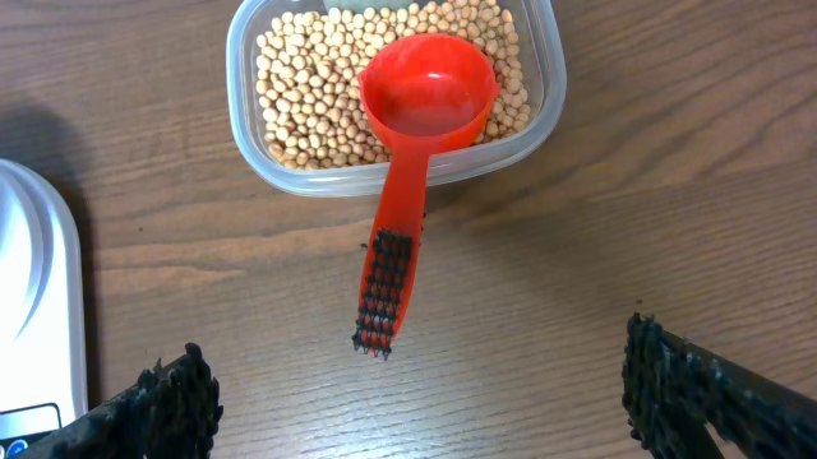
Input: What's the sideways correction so the jaws line up with the scoop near 429,88? Reply in plain English.
Output: About 0.012 meters right.
Input: Say whether I should move up or down, in my camera's view, to point at the scale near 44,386. Reply in plain English.
Output: Go down.
Input: what sideways move puts the gripper in line with the scale? Reply in plain English.
Output: 0.206 meters left or so.
